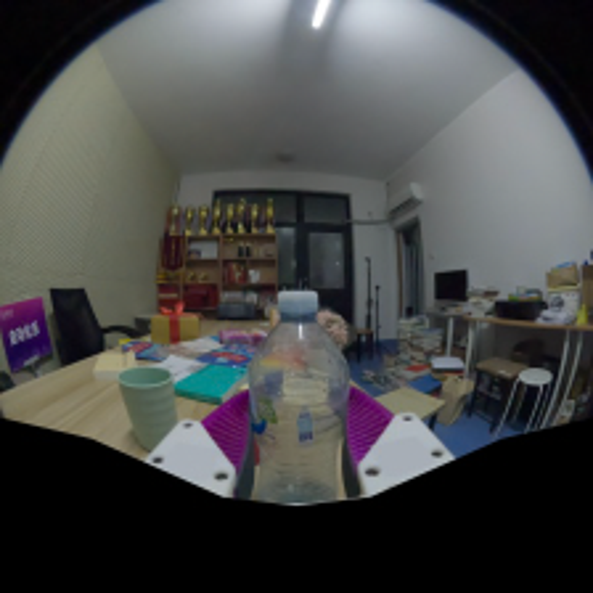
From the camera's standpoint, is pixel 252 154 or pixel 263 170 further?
pixel 263 170

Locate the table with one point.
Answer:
(80, 403)

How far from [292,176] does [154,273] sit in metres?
2.679

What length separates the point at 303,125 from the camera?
230.3 centimetres

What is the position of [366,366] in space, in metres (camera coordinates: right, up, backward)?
(0.950, -0.988, -3.002)

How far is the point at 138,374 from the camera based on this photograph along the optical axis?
262mm

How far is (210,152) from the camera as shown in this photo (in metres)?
2.711

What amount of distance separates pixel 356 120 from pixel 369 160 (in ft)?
3.382

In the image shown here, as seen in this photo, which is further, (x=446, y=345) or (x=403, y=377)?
(x=446, y=345)

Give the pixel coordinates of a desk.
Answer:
[530, 324]

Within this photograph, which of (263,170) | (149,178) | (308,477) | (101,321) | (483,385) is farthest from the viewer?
(263,170)

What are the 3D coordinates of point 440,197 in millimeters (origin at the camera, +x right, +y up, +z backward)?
(1823, 1251, -2335)

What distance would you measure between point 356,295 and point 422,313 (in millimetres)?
1133

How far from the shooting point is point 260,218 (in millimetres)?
3246

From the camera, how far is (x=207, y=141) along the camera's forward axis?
244.2cm

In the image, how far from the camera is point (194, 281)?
3096 mm

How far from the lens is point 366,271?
3.736m

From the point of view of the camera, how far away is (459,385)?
4.368 feet

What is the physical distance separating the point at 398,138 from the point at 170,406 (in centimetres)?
347.4
